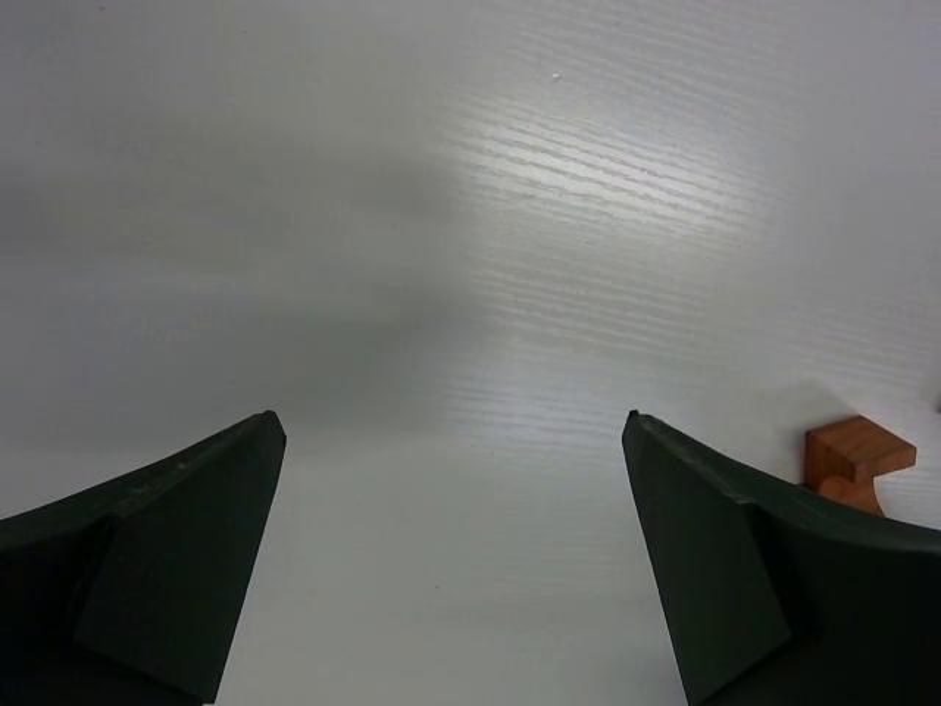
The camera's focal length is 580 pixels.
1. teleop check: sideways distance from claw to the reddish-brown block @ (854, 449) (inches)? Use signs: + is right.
6.7
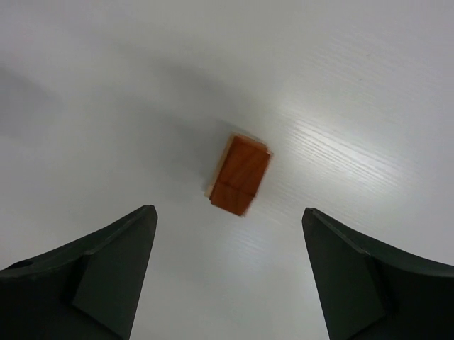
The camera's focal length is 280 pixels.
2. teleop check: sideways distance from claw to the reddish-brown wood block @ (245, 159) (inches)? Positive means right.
0.6
